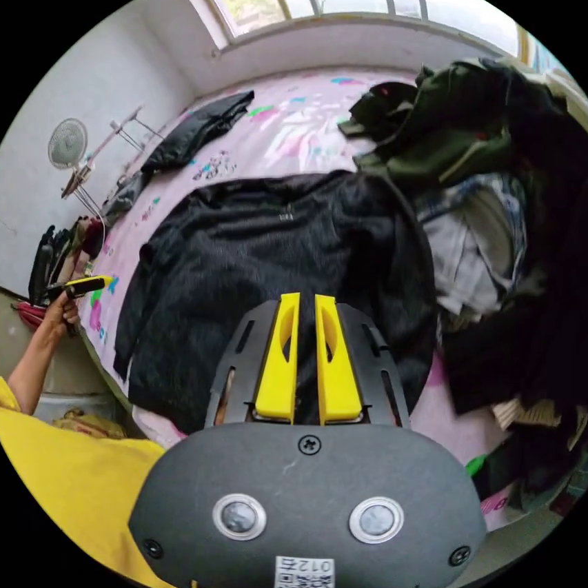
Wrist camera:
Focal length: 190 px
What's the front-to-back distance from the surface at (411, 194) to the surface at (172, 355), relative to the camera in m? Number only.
0.064
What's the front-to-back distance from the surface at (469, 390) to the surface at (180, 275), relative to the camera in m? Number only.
0.236
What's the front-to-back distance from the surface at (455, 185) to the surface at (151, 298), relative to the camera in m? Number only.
0.243
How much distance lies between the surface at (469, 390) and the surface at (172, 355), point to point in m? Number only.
0.615
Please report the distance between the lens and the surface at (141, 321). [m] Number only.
0.466
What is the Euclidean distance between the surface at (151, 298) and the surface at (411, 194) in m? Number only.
0.712
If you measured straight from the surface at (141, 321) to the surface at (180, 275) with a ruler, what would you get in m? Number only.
0.198
